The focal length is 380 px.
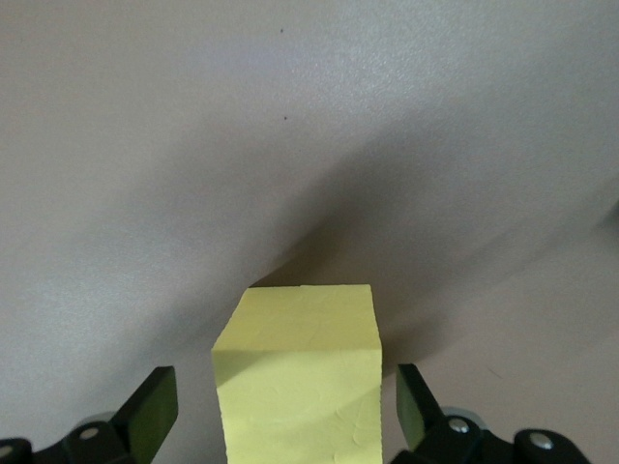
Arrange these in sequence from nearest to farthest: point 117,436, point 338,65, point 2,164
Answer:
point 117,436
point 338,65
point 2,164

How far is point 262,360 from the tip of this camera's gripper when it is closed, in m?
0.029

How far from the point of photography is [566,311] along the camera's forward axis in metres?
0.186

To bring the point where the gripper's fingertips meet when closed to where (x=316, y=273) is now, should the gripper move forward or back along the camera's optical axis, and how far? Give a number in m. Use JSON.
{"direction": "forward", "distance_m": 0.026}

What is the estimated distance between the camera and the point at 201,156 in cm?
17.7

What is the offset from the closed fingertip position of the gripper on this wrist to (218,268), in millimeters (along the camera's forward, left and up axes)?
(28, 37, 42)

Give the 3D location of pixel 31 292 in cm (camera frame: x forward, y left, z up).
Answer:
(20.2, 15.3, -3.2)

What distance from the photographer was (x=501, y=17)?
0.154 metres

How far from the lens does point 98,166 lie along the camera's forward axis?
18.1cm

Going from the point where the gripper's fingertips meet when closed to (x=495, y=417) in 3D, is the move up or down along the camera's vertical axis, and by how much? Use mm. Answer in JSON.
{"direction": "down", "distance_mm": 42}

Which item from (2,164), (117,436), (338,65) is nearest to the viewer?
(117,436)

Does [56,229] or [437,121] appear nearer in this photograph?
[437,121]

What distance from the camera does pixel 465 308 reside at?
189 millimetres

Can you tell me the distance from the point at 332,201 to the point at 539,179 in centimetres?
9.5

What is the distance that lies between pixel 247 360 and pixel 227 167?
8.9 cm

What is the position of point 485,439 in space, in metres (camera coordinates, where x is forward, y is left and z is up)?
(0.100, -0.047, -0.056)

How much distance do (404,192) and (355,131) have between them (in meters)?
0.037

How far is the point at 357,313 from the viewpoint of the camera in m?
0.161

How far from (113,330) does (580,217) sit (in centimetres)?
24.5

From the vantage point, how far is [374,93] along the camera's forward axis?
16.5 centimetres

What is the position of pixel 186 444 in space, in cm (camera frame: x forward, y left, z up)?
(22.2, 7.5, -12.6)

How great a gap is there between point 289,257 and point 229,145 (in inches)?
2.42

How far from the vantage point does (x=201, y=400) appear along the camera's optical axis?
0.701ft

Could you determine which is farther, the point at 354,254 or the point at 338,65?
the point at 354,254

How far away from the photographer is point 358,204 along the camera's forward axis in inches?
7.05

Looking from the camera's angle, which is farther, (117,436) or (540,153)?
(540,153)

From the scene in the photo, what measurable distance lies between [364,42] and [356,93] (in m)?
0.021
